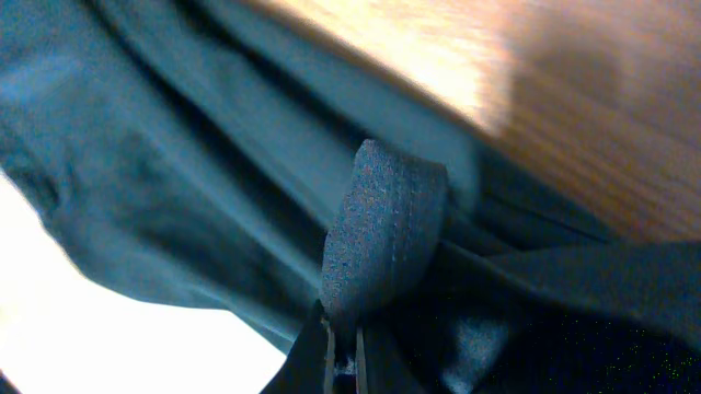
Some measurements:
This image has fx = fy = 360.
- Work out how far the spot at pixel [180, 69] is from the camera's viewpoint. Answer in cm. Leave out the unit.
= 17.6
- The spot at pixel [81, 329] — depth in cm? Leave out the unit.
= 29.9
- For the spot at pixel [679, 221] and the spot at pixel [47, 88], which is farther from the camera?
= spot at pixel [47, 88]
